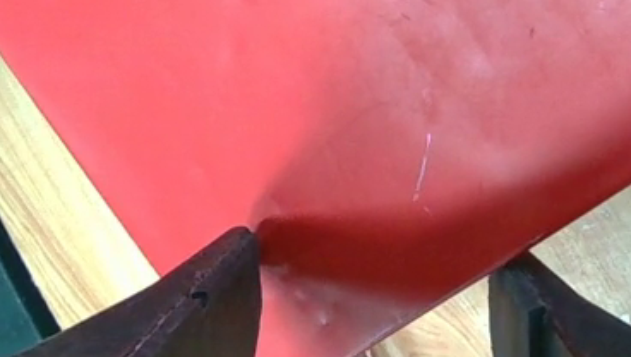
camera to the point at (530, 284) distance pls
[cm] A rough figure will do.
11 cm

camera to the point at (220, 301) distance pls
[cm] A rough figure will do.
12 cm

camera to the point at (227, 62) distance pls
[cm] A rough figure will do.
14 cm

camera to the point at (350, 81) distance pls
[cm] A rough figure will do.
13 cm

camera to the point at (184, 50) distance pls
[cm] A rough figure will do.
15 cm

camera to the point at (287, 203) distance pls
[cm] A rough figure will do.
14 cm

